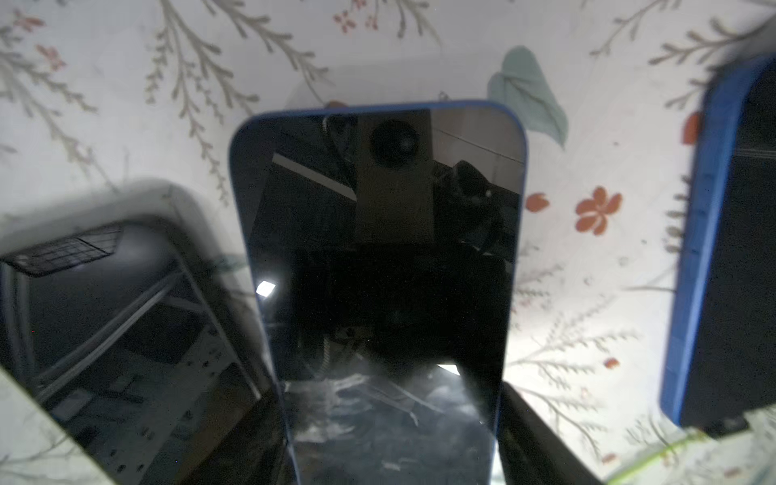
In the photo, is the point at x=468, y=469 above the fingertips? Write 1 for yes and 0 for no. 0
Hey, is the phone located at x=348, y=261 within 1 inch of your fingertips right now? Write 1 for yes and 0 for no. 0
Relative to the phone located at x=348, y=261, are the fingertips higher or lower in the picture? lower
